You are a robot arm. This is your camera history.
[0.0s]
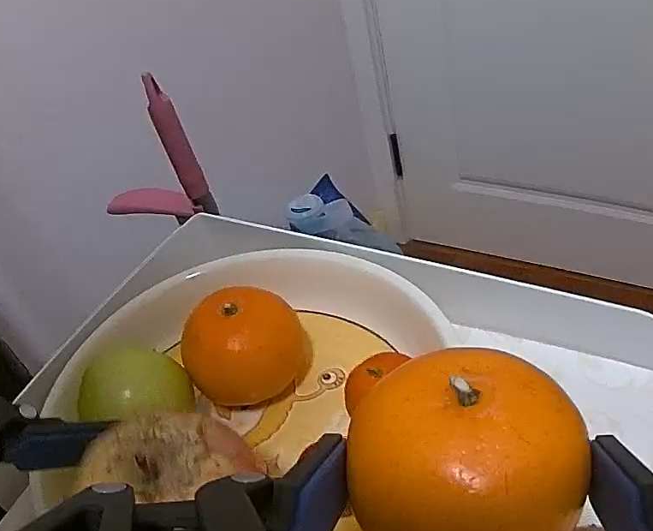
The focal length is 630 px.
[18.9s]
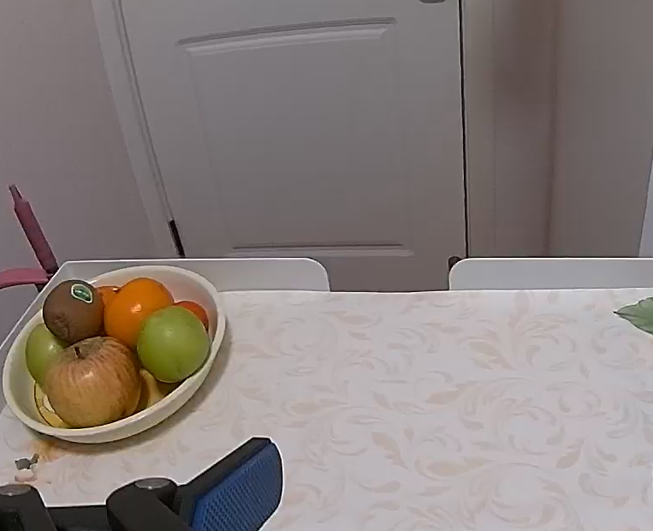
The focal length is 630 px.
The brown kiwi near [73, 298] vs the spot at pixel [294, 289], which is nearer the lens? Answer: the brown kiwi near [73, 298]
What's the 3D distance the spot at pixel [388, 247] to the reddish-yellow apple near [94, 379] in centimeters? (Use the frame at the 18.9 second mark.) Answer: about 121.8 centimetres
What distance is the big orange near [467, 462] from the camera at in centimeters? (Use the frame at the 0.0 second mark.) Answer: about 11.3 centimetres
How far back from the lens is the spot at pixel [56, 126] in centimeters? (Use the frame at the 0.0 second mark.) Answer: about 78.5 centimetres
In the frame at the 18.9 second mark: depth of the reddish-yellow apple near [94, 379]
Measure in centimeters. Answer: about 42.6 centimetres
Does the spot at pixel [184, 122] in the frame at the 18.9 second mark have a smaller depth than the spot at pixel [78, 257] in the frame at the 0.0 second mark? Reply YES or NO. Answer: NO
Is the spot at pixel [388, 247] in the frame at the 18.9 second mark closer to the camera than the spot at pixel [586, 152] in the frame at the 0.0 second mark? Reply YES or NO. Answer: NO
